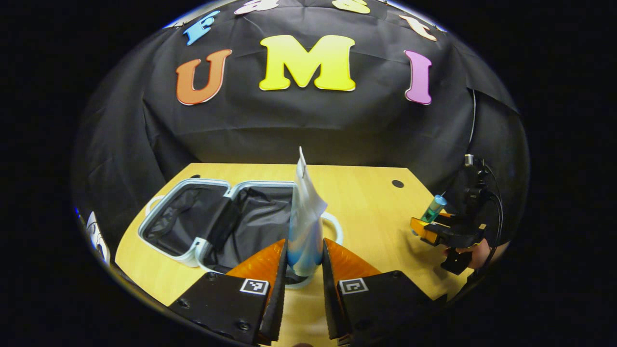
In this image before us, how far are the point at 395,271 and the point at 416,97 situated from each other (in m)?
0.68

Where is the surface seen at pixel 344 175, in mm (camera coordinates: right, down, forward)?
(145, -1, 579)

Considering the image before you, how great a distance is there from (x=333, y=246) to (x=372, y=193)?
411mm

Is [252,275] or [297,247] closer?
[252,275]

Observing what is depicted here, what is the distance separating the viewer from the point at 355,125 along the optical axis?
52.6 centimetres

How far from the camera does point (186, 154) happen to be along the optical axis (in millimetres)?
596

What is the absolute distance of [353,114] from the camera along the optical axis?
0.50 m

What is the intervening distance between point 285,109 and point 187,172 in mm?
541

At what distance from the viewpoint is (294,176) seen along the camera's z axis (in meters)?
0.57

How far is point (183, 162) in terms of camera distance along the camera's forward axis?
2.032 feet

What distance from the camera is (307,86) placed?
0.44 meters

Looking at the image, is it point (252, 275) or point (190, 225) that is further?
point (190, 225)

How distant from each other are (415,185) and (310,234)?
601 millimetres

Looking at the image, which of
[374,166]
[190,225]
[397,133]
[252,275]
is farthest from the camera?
[374,166]

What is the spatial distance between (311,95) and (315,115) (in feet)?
0.28

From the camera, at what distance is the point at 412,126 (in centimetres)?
50.3

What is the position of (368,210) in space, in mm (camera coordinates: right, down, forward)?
(177, 116, 413)

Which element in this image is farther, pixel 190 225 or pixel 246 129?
pixel 246 129

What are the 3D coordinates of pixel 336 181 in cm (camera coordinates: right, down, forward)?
(10.5, 2.7, 54.2)

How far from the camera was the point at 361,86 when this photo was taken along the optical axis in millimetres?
437

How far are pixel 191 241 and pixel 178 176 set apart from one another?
47.9 cm

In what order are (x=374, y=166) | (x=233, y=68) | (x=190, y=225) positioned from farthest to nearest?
(x=374, y=166) → (x=233, y=68) → (x=190, y=225)

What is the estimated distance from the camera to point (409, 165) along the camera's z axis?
2.014 ft
